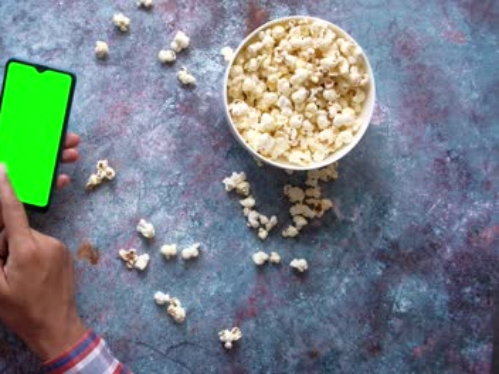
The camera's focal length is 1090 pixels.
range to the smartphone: 1.22 m
